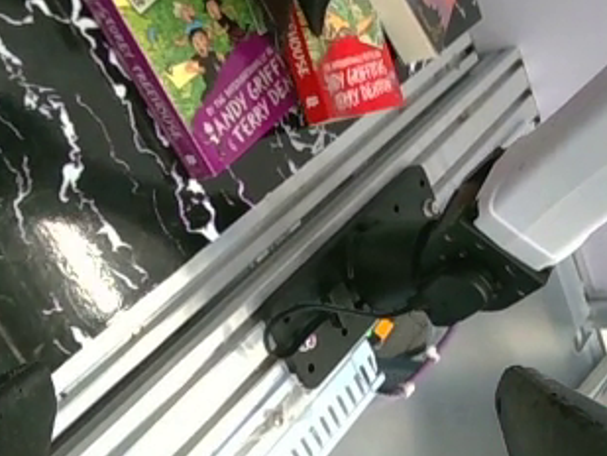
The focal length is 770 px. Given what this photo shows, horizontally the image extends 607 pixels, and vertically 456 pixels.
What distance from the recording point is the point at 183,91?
42.4 cm

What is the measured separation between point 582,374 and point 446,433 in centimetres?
25.4

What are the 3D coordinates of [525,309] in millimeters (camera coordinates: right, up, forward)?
(210, -78, 723)

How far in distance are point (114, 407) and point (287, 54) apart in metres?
0.23

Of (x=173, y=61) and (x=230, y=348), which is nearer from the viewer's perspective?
(x=173, y=61)

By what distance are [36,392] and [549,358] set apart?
0.69 meters

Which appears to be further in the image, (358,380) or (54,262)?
(358,380)

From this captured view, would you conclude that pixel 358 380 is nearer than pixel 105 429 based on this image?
No

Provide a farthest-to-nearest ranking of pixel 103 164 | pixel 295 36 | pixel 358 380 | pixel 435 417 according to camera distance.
pixel 435 417
pixel 358 380
pixel 295 36
pixel 103 164

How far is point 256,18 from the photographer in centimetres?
46.3

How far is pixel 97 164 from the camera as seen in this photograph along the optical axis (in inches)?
16.15

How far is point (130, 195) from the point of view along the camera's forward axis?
0.42 m

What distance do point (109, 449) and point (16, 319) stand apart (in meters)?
0.09

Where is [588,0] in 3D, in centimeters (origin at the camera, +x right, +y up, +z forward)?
(24.7, 19.6, 68.2)

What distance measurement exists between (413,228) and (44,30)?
253 millimetres

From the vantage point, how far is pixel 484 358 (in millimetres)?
666

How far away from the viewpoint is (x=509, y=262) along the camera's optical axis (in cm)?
42.5

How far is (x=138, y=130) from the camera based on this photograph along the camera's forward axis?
16.95 inches

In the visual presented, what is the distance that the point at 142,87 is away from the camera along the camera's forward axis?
424mm

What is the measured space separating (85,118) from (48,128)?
2.3 cm

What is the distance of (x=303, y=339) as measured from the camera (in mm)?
491

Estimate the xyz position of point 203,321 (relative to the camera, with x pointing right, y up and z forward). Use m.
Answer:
(-0.060, -0.056, 0.456)

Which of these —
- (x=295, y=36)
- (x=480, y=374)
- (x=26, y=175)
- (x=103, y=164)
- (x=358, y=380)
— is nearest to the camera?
(x=26, y=175)
